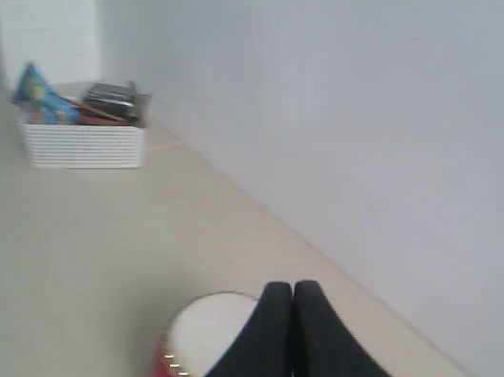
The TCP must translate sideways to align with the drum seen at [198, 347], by 8.4 centimetres left.
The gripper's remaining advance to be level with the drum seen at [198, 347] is 26.5 centimetres.
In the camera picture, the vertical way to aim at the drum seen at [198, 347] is down.
